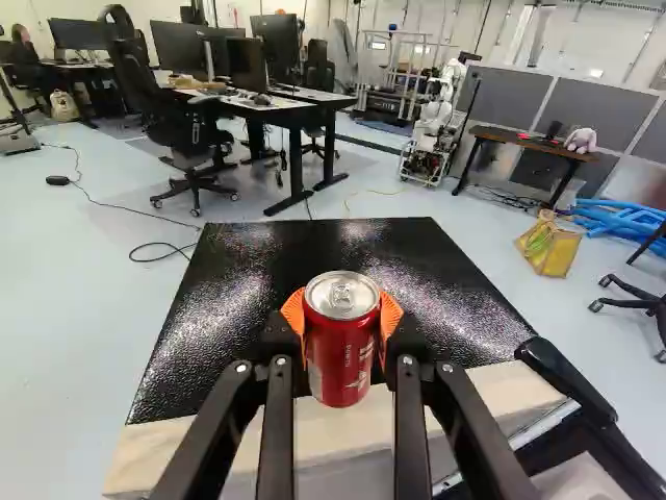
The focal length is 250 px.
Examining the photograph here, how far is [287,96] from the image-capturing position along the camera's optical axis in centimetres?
189.7

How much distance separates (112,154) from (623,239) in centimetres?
546.0

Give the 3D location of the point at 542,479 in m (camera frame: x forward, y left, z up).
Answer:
(0.290, -0.243, -0.265)

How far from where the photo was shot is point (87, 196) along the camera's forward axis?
79.03 inches

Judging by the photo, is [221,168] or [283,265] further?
[221,168]

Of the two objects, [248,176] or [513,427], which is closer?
[513,427]

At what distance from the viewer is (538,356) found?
28.6 cm

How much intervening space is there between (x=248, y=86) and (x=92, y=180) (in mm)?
1735

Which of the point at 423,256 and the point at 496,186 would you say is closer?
the point at 423,256

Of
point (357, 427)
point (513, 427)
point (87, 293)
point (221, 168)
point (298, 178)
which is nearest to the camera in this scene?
point (357, 427)

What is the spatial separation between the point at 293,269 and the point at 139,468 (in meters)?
0.260

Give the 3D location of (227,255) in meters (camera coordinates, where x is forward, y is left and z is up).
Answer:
(0.393, 0.183, 0.009)

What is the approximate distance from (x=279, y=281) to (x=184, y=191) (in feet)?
7.797

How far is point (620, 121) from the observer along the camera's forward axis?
7.215 feet

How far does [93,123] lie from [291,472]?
5.471 m

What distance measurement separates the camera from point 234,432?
0.108m

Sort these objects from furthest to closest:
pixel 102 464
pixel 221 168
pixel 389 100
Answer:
1. pixel 389 100
2. pixel 221 168
3. pixel 102 464

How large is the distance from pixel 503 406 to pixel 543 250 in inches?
78.31

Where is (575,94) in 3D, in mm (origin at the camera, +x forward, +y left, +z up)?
(2291, -2232, 1604)

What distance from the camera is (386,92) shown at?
4.954 metres

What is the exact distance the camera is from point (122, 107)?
4.101 metres

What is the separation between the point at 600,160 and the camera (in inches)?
93.97

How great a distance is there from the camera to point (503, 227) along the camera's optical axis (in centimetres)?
228.3
